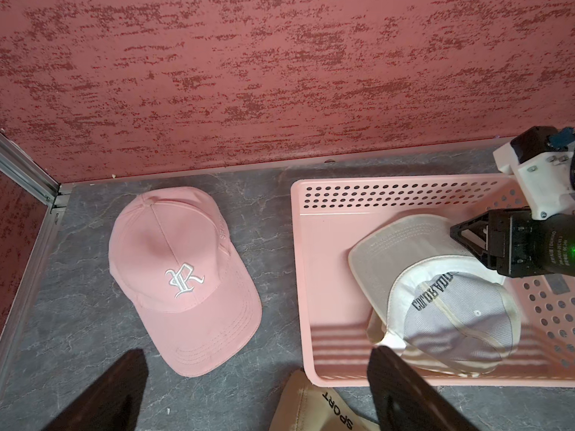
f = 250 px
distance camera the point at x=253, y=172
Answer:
507 mm
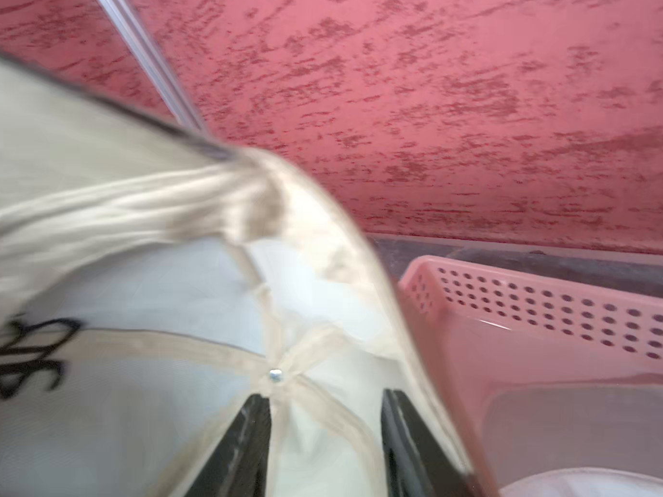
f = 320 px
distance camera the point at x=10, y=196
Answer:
63 mm
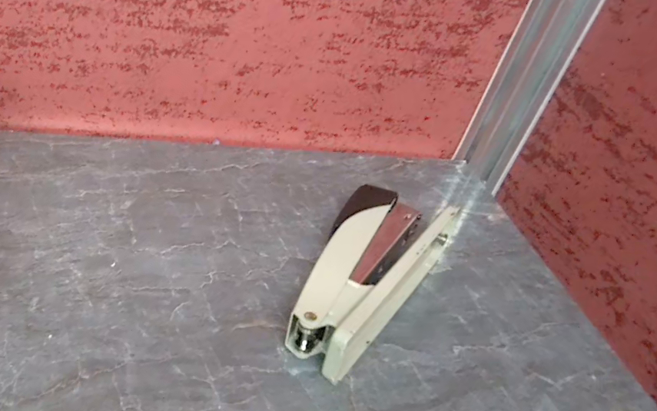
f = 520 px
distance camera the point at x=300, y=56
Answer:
452 mm
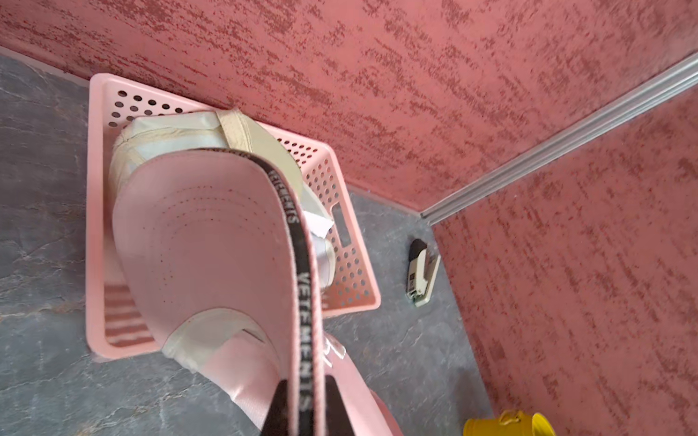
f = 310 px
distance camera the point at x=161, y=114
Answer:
340 mm
